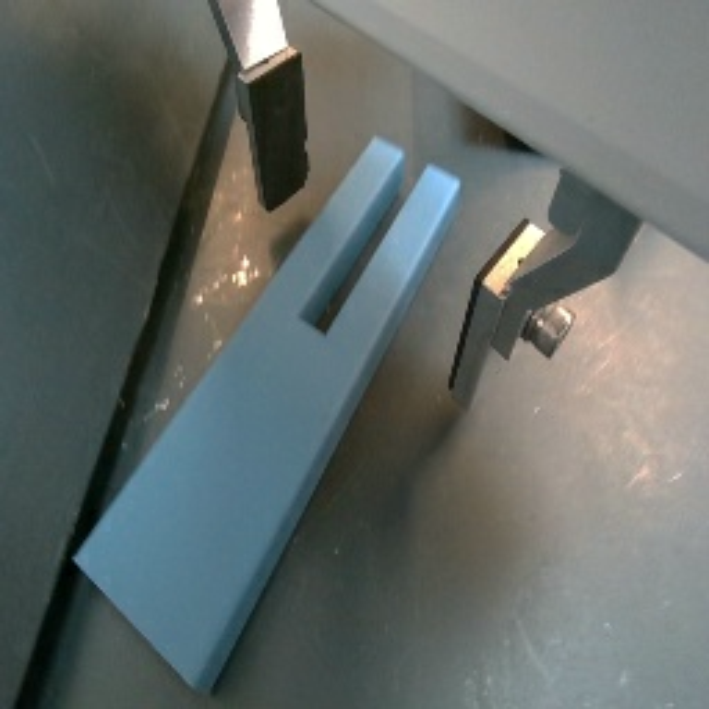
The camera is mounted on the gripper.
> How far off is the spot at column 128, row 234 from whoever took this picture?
Around 14.4 cm
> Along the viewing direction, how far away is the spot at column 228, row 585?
Around 10.1 cm
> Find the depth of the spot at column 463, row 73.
Around 6.2 cm
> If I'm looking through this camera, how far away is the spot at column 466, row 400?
Around 13.0 cm
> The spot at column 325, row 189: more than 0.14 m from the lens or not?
Yes
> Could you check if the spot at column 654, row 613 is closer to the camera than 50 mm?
No
